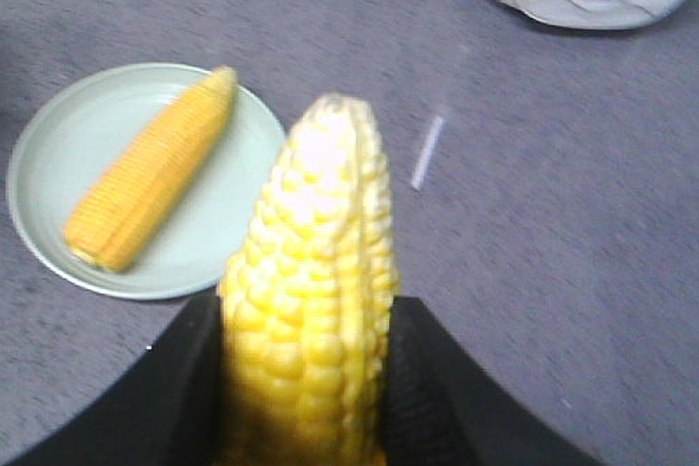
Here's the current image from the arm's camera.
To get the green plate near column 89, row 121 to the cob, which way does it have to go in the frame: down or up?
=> down
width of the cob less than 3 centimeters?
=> no
